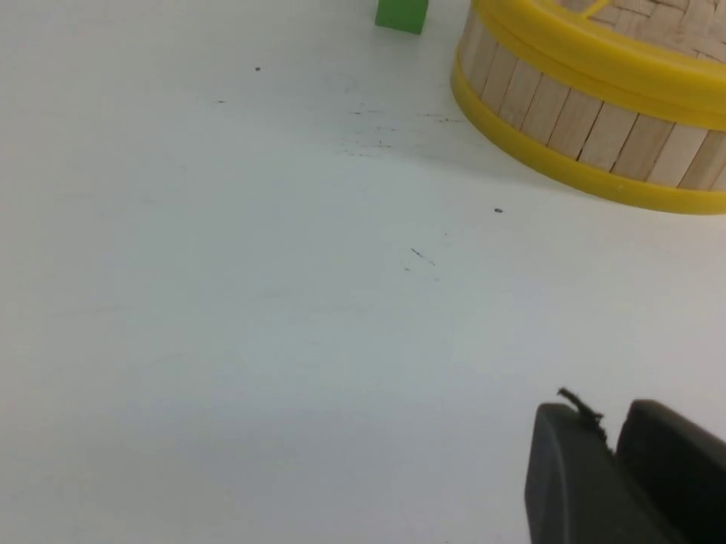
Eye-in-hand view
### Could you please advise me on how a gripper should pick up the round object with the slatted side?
Grip its rim gently

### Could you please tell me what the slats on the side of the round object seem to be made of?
Wood or bamboo

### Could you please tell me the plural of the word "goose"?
Geese

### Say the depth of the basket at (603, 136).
Around 36.7 cm

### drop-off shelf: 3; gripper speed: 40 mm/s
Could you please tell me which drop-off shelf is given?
The drop-off shelf is 3.

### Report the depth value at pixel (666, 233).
Around 36.8 cm

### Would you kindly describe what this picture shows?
A pale, scuffed surface holds a round slatted object with yellow bands and part of a green object, with dark gripper fingers at the lower right.

